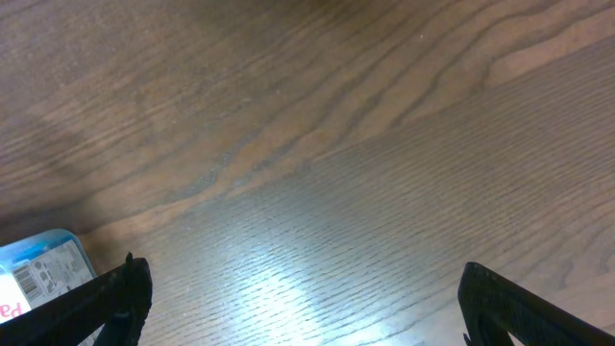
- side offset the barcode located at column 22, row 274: 189 millimetres to the left.
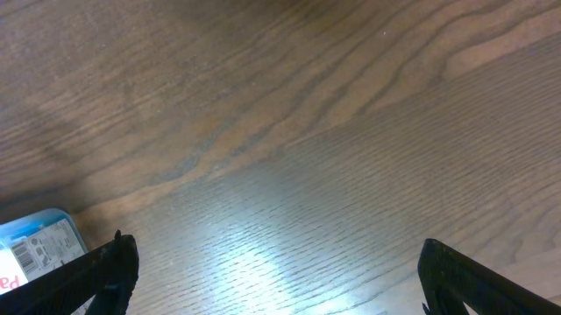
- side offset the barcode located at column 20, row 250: 189 millimetres to the left.
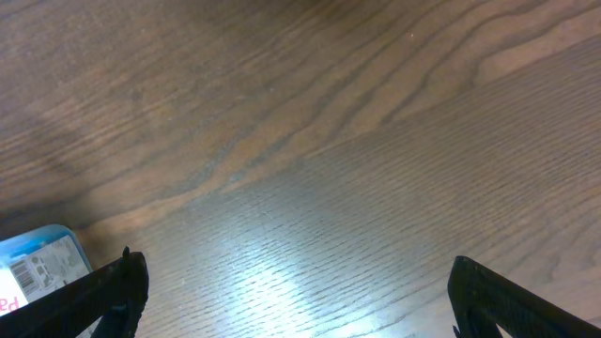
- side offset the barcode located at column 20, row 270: 189 millimetres to the left.
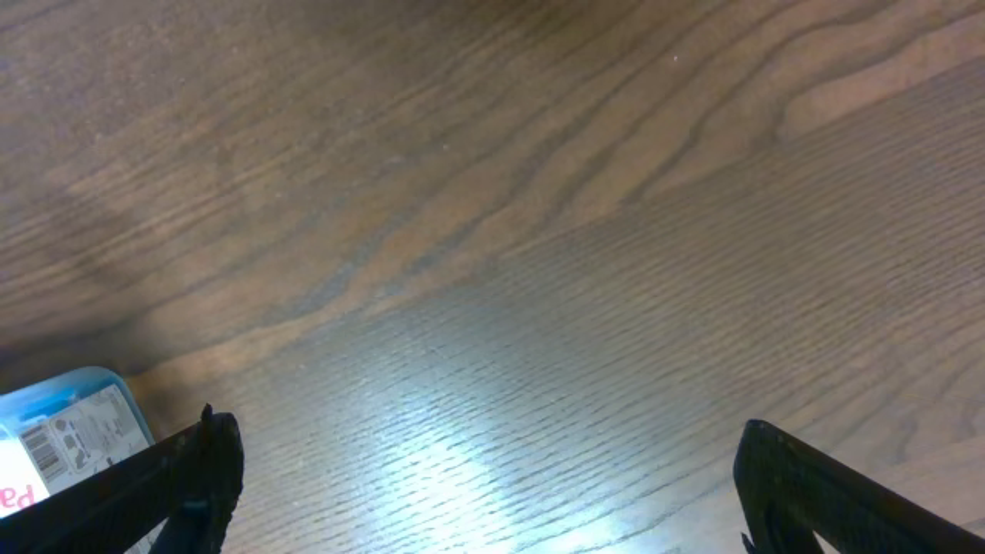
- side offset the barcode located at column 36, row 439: 189 millimetres to the left.
